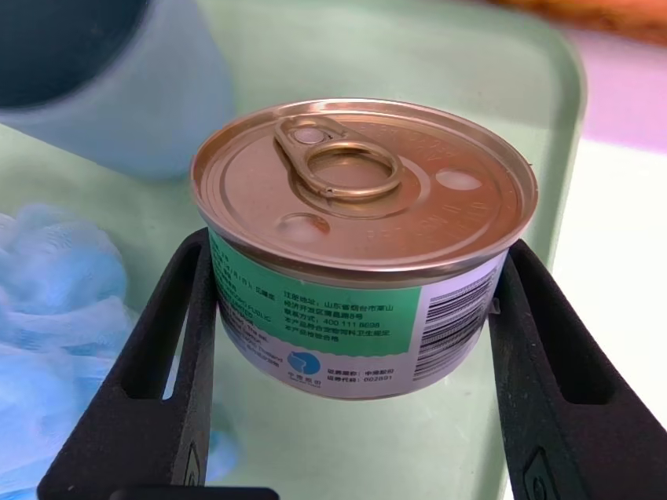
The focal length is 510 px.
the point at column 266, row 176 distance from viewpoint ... 11.0 cm
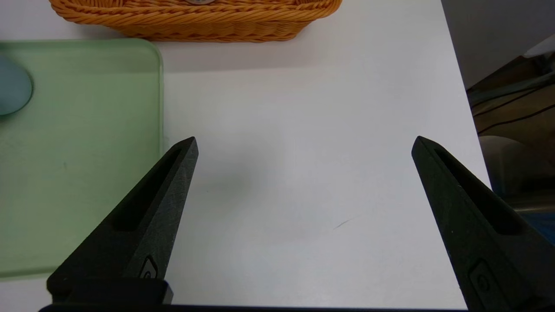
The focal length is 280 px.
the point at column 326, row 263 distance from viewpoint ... 31.2 cm
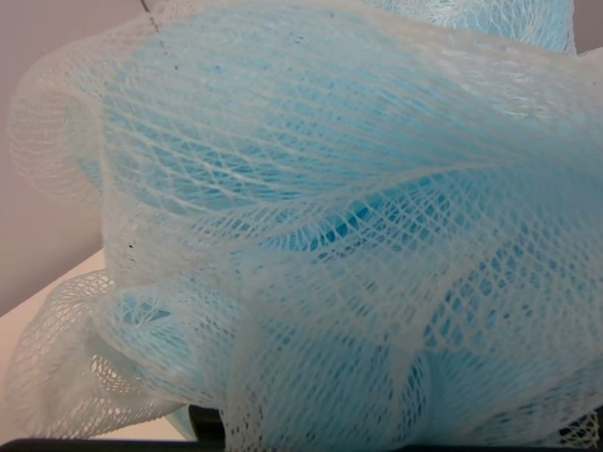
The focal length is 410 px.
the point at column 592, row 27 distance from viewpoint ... 16.8 cm
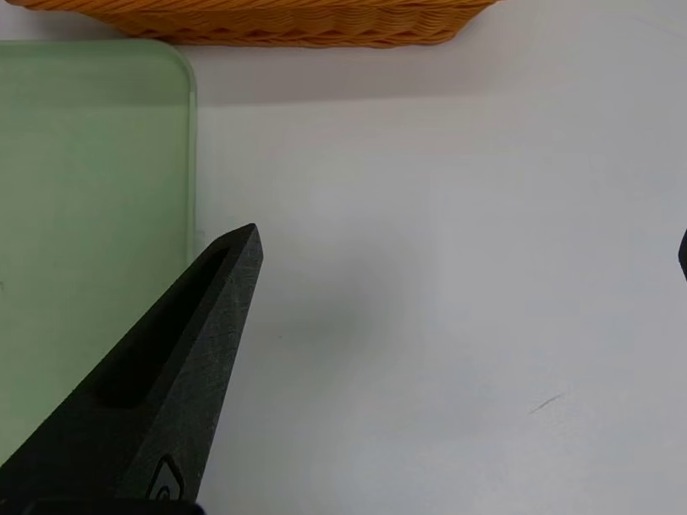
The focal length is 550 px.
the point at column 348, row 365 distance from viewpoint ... 31.9 cm
